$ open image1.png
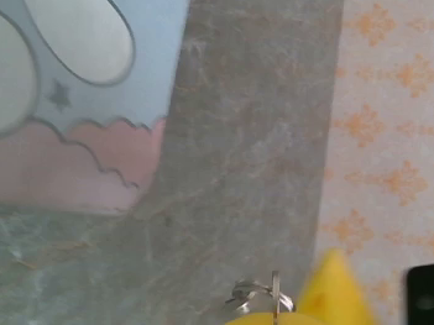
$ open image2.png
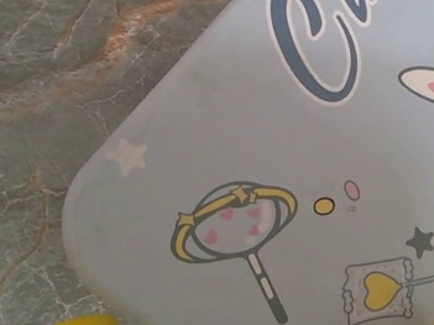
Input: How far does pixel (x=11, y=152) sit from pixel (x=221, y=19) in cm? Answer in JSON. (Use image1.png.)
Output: {"estimate_cm": 24.5}
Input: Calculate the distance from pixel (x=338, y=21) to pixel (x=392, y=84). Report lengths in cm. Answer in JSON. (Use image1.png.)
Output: {"estimate_cm": 11.7}
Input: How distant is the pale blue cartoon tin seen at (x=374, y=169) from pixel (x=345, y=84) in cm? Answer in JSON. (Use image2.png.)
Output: {"estimate_cm": 1.7}
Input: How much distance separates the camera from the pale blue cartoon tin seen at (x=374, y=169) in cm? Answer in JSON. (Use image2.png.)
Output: {"estimate_cm": 8.8}
